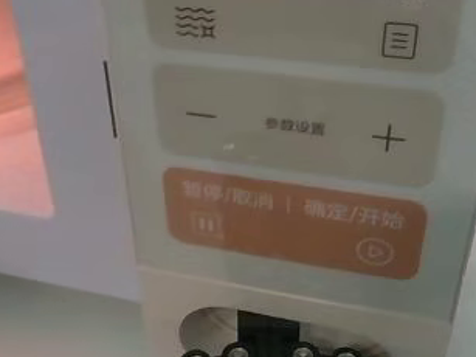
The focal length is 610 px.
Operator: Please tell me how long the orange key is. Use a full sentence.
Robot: Based on the photo, the length of the orange key is estimated at 59 millimeters.
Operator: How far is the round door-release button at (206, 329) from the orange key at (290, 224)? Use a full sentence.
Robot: The distance of the round door-release button from the orange key is about 56 millimeters.
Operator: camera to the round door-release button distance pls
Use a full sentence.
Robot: Seen from the camera, the round door-release button lies at a depth of 174 millimeters.
